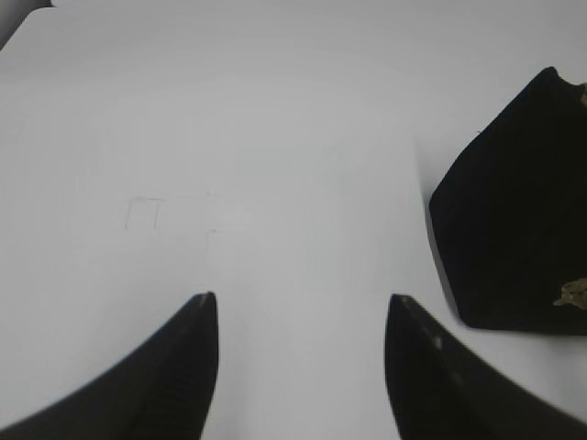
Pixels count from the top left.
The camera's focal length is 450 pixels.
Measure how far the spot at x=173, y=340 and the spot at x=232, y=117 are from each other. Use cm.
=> About 34.9 centimetres
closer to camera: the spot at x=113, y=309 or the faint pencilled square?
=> The spot at x=113, y=309
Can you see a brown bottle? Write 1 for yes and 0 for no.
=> 0
